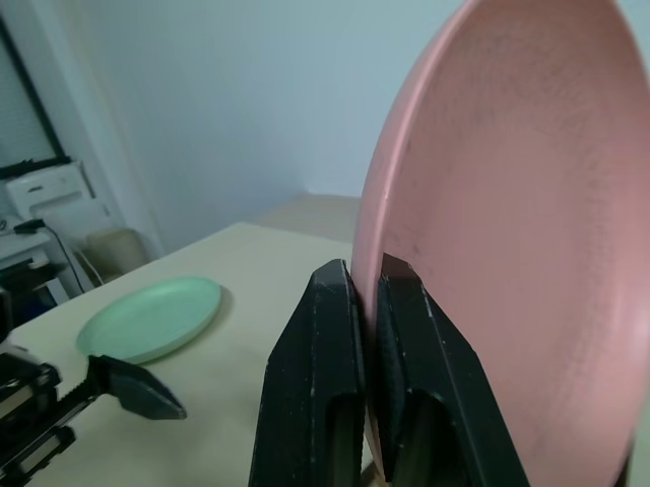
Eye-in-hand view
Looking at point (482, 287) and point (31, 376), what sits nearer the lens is point (482, 287).
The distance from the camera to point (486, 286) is 6 inches.
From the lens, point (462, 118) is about 5 inches away.
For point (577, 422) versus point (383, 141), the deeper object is point (577, 422).
